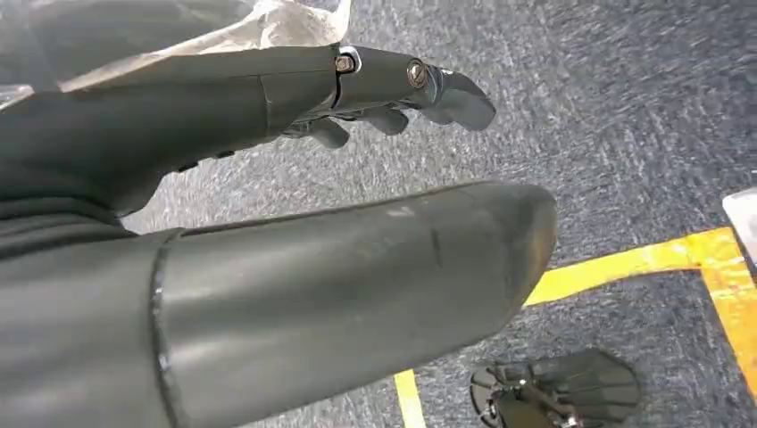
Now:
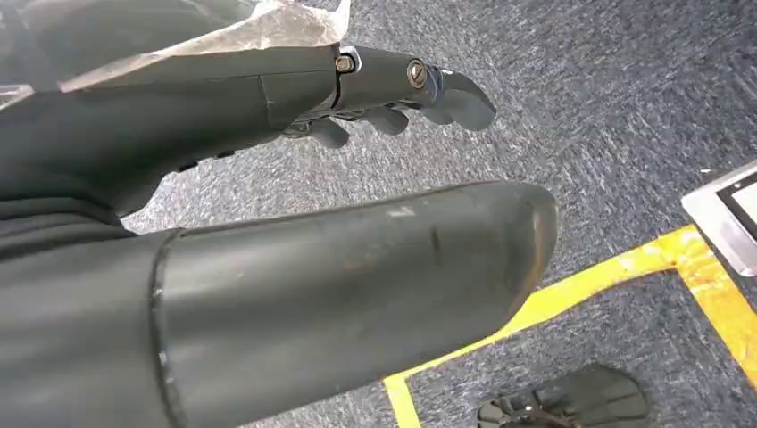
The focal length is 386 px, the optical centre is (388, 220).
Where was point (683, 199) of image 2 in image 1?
[725, 199]
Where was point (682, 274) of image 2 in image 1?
[705, 276]
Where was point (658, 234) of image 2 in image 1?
[689, 232]
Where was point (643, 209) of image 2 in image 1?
[678, 204]
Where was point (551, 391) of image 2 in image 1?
[546, 368]
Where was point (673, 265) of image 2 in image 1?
[697, 266]
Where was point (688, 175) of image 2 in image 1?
[737, 174]
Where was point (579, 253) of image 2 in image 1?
[601, 239]
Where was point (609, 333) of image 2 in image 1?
[615, 322]
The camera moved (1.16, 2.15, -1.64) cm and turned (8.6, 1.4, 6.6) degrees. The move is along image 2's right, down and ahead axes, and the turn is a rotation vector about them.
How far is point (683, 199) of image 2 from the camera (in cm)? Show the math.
In image 1: (725, 199)
Lens distortion: small
Corrected for the turn = (725, 199) rotated by (-8.6, -1.4, -6.6) degrees = (706, 220)
Parallax in x = 706 - 683 = 23 px
Pixels from centre = 706 - 388 = 318 px
Depth = (focal length · move right - pixels from centre · move ahead) / parallax = (386 · 1.16 - 318 · (-1.64)) / 23 = (447.76 - (-521.52)) / 23 = 969.28 / 23 = 42.1 cm
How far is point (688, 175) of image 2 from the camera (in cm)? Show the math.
In image 1: (737, 174)
Lens distortion: small
Corrected for the turn = (737, 174) rotated by (-8.6, -1.4, -6.6) degrees = (712, 195)
Parallax in x = 712 - 688 = 24 px
Pixels from centre = 712 - 388 = 324 px
Depth = (focal length · move right - pixels from centre · move ahead) / parallax = (386 · 1.16 - 324 · (-1.64)) / 24 = (447.76 - (-531.36)) / 24 = 979.12 / 24 = 40.8 cm
